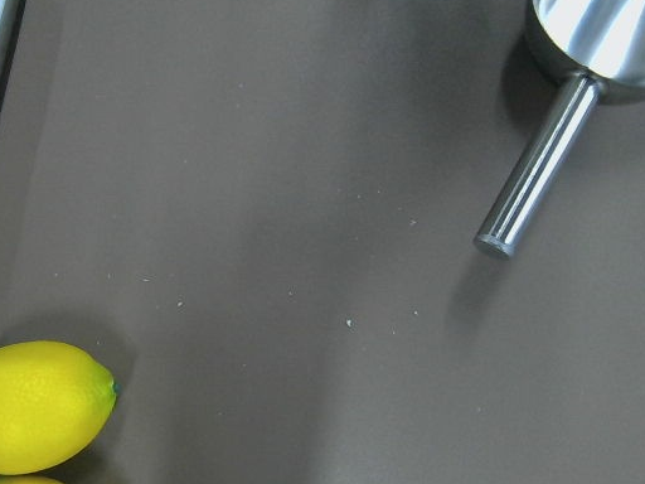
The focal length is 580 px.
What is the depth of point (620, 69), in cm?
28.1
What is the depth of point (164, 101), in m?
0.344
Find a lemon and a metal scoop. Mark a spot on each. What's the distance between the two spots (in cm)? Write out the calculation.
Lemon: at (25, 405), depth ≈ 28.6 cm
Metal scoop: at (607, 27), depth ≈ 29.0 cm
Difference across the image ≈ 34.4 cm
Depth difference = 29.0 - 28.6 = 0.4 cm
Distance = √(difference across the image² + depth difference²) = √(34.4² + 0.4²) = 34.4 cm
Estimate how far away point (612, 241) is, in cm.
31.3
